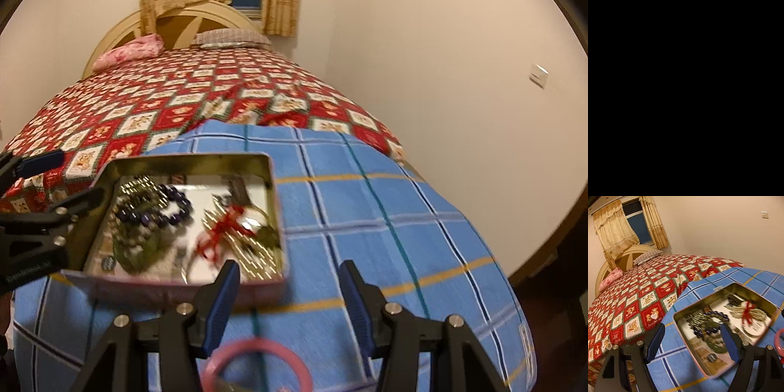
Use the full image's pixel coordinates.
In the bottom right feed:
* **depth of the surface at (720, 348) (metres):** 0.139
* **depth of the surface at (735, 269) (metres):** 0.354
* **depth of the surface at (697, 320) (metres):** 0.185
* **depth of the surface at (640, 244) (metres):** 1.748
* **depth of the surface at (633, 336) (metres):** 0.266
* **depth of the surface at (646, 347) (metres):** 0.066
